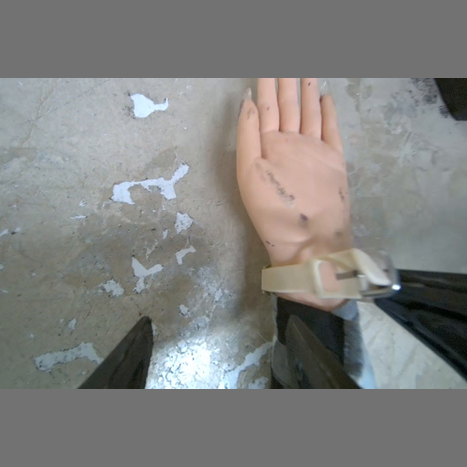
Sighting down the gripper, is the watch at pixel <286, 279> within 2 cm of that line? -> No
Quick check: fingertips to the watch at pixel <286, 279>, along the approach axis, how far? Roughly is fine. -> 3 cm.
